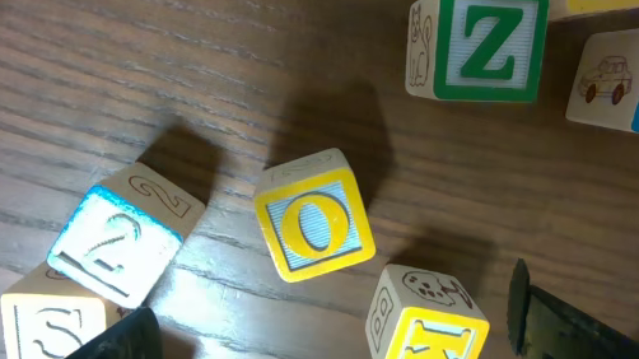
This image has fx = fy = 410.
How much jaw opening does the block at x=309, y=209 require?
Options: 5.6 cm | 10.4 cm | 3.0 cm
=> 3.0 cm
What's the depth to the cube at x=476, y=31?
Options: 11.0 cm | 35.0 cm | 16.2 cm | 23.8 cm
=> 11.0 cm
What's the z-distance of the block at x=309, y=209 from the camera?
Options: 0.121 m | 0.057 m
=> 0.121 m
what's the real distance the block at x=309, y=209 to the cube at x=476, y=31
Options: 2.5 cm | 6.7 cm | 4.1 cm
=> 6.7 cm
